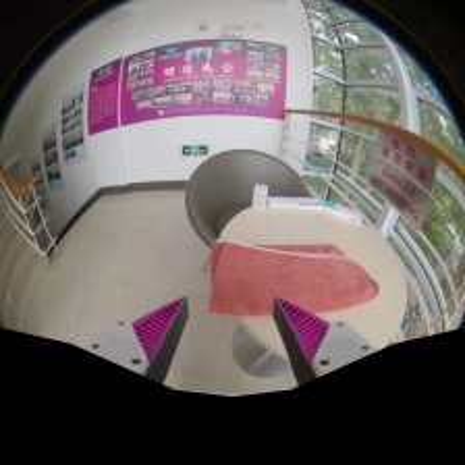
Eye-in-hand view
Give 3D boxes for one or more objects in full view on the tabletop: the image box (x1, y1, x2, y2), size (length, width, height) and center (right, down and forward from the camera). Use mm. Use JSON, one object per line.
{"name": "red towel", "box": [210, 243, 380, 316], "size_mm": [369, 181, 25], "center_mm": [140, 91, 361]}

